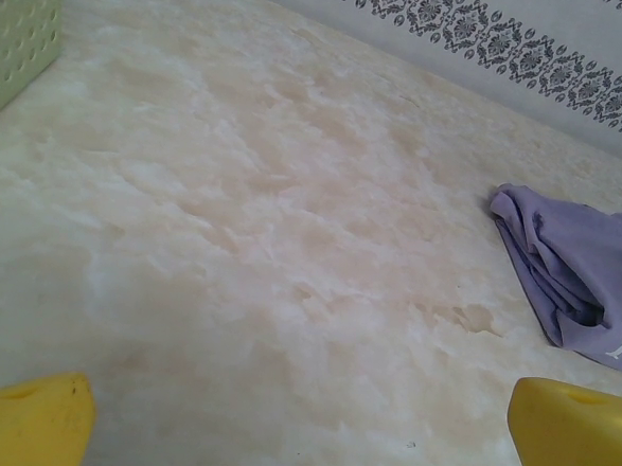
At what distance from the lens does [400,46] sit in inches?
23.76

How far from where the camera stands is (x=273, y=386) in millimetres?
225

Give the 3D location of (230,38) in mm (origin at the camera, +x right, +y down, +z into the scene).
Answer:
(-86, -207, 446)

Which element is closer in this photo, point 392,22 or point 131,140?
point 131,140

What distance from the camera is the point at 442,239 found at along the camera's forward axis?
1.229 ft

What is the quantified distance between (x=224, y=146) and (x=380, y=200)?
14.3 cm

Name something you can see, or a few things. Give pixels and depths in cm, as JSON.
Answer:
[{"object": "shirt", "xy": [580, 268], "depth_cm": 35.1}]

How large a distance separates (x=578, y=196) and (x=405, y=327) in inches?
16.23

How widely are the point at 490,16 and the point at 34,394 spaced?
26.34 inches

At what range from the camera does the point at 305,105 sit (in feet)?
1.384

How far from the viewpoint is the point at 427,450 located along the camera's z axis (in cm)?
23.8

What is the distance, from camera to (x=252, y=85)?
406 mm

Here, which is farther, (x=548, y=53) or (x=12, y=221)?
(x=548, y=53)

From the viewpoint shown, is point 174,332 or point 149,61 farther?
point 149,61

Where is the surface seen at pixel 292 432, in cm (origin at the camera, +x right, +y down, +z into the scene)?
(-0.9, 10.4, 21.3)

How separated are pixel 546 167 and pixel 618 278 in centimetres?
25.9

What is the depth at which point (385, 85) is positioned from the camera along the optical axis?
531 mm

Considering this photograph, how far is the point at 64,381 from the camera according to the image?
83mm
